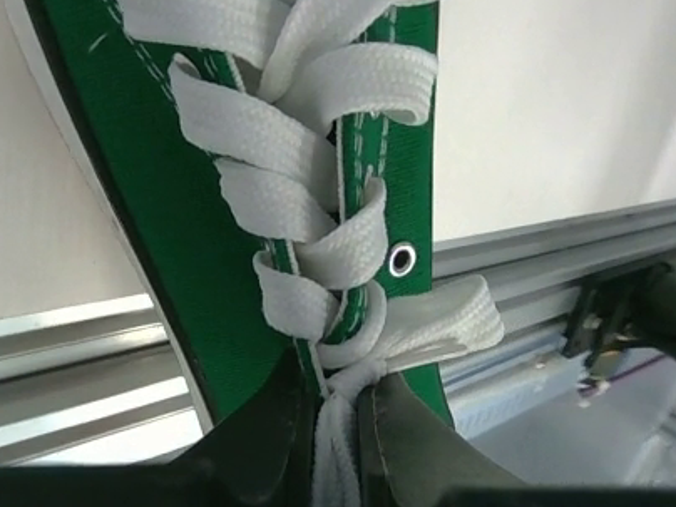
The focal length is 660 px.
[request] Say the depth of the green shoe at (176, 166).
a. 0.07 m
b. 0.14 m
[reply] b
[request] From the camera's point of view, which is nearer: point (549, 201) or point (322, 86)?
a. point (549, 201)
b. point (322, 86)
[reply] b
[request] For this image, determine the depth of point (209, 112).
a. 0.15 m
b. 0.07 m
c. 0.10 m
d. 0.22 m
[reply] c
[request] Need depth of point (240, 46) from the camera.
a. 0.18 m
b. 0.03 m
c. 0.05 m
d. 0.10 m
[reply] d
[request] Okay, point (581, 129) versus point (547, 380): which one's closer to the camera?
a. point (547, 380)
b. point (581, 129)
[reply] b
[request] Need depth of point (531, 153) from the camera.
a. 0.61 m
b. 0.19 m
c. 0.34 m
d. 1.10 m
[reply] c
